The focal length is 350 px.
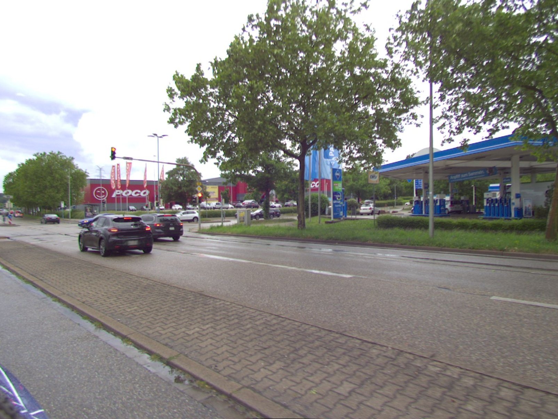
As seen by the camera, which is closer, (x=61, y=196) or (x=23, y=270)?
(x=23, y=270)

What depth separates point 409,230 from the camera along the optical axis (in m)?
16.8

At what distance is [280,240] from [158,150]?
27.6m

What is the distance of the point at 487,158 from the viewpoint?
26577 mm

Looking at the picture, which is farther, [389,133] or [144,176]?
[144,176]

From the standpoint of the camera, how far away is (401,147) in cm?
1926

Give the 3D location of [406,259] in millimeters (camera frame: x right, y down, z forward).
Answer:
(4024, 1539, 10860)

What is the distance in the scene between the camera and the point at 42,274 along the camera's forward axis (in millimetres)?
8709

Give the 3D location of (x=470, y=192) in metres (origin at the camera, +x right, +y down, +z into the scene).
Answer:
(35.56, -3.13, 64.07)

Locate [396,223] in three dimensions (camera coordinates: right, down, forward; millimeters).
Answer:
(6963, 799, 20559)

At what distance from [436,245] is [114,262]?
38.3 feet

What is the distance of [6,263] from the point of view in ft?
35.6

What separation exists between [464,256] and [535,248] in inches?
91.9

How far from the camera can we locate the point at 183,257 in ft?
40.2

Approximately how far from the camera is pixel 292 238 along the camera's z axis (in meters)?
18.8

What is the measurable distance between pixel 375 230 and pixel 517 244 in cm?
751

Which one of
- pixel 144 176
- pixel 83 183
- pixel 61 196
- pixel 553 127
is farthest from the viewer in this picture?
pixel 83 183

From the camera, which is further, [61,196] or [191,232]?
[61,196]

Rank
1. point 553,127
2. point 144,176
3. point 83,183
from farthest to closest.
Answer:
1. point 83,183
2. point 144,176
3. point 553,127

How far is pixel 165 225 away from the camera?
18.0m

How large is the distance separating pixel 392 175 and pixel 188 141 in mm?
28144

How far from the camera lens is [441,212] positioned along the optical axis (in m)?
32.1

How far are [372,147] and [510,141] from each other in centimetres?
1046
